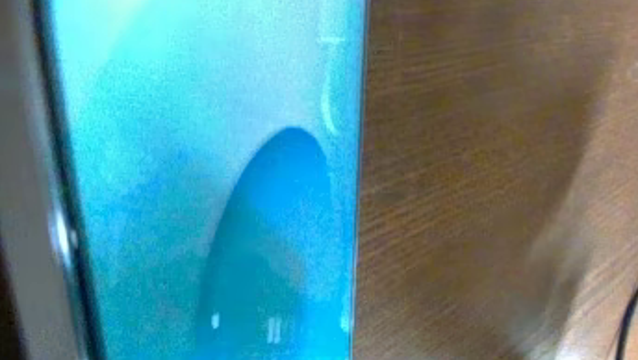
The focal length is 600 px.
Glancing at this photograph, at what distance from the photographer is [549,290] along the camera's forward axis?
0.24 m

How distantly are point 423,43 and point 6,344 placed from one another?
9.6 centimetres

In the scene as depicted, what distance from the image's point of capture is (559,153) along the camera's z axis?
0.20m

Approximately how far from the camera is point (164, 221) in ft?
0.23

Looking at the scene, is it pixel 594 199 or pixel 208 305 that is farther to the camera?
pixel 594 199

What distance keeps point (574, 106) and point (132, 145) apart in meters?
0.17

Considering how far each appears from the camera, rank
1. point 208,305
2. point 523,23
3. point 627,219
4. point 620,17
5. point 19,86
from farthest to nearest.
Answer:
point 627,219, point 620,17, point 523,23, point 208,305, point 19,86

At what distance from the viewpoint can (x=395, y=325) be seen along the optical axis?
15.3 centimetres

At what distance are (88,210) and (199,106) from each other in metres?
0.02

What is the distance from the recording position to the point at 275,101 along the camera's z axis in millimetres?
83

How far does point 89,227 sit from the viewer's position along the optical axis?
63 millimetres

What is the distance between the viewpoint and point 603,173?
24.9cm

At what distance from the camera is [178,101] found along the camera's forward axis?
0.228 feet

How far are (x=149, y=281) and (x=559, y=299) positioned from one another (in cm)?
22.1

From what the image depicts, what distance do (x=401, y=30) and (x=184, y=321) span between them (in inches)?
2.90

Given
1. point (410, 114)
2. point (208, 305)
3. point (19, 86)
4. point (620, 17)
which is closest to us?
point (19, 86)

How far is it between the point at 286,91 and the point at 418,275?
0.08 meters

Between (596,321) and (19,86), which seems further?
(596,321)

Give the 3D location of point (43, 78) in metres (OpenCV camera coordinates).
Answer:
(-0.027, -0.010, 0.057)

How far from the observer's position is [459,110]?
0.482ft

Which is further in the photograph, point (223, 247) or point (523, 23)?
point (523, 23)

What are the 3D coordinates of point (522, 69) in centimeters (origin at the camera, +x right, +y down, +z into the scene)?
(5.4, -2.9, 16.7)

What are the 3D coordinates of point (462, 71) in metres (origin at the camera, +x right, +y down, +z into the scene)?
(0.033, -0.025, 0.143)
